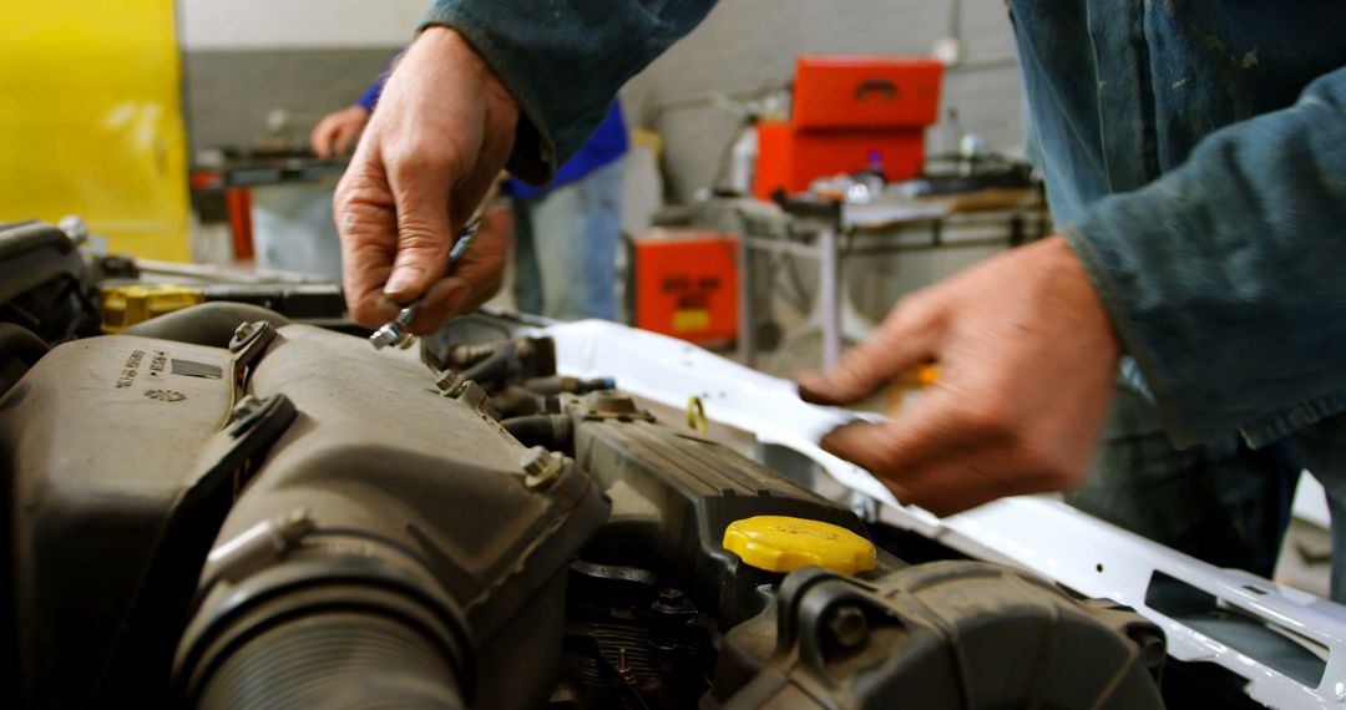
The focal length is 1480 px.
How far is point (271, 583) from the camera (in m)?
1.358
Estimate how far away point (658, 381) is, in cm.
200.1
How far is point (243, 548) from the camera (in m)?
1.371
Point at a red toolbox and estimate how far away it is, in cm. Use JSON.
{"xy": [850, 120], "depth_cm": 361.1}
